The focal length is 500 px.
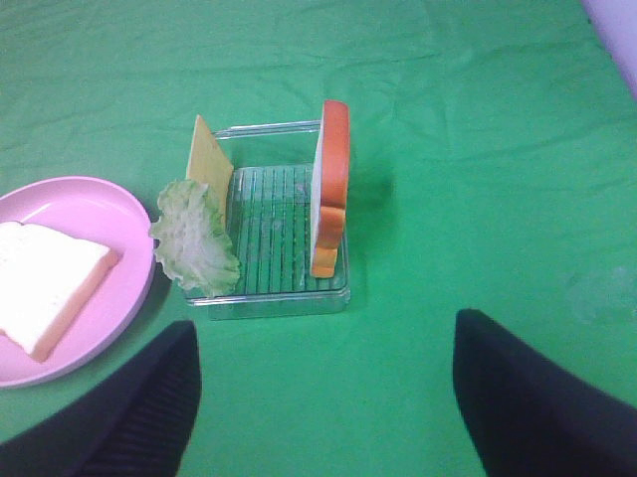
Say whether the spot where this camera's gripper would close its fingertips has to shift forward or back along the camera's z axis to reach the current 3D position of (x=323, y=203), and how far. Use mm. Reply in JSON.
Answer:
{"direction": "forward", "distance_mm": 239}

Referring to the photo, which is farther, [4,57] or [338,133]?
[4,57]

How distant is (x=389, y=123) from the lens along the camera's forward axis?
21.75 inches

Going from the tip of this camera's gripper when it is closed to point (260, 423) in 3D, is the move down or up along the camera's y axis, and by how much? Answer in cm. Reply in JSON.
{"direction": "down", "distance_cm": 12.2}

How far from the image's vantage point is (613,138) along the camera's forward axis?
513 mm

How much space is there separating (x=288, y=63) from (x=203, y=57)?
11.4cm

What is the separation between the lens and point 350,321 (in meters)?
0.416

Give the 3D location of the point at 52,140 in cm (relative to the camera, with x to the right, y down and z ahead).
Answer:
(-30.7, -9.2, 58.0)

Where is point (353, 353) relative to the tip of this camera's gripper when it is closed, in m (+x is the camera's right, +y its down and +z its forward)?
(0.028, 0.076, 0.280)

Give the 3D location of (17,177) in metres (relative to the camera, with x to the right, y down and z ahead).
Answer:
(-0.329, -0.047, 0.549)

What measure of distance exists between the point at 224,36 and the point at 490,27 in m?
0.349

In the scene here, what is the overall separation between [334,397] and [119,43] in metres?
0.563

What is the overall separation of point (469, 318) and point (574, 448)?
43 millimetres

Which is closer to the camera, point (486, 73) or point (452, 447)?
point (452, 447)

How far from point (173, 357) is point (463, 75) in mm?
567

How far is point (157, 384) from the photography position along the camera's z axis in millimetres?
92

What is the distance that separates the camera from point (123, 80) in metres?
0.636

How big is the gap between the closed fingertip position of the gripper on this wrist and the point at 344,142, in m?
0.256

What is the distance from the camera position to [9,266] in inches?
17.53

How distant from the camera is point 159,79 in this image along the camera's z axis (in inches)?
24.95

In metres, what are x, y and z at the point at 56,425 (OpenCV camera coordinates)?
(-0.039, 0.031, 0.075)

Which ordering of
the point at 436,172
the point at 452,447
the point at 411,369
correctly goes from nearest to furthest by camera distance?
the point at 452,447 < the point at 411,369 < the point at 436,172

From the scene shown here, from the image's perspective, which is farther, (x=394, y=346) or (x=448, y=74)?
(x=448, y=74)

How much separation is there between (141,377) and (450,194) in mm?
433

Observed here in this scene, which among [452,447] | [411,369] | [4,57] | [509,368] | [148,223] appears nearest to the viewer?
[509,368]

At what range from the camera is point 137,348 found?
0.419 m

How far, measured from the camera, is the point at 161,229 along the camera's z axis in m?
0.377
